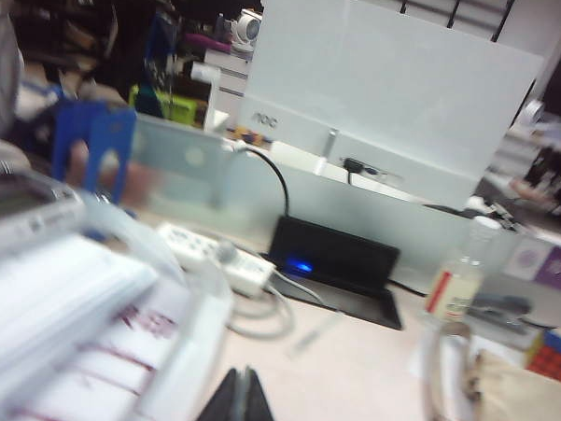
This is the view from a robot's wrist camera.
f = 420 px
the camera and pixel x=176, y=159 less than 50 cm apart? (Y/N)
N
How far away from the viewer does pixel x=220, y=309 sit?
57.4 cm
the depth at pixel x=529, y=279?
79.3 cm
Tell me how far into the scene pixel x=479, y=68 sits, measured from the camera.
79.1 cm
